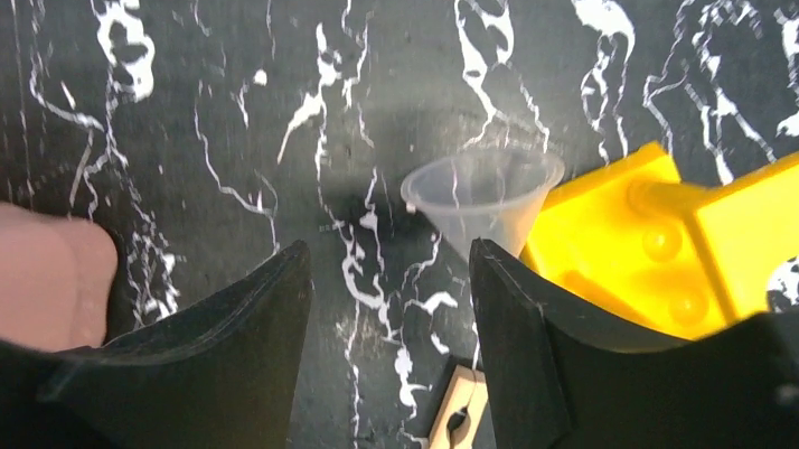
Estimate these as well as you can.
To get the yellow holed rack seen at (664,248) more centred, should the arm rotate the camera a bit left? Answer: no
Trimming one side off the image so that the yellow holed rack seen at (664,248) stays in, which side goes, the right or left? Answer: left
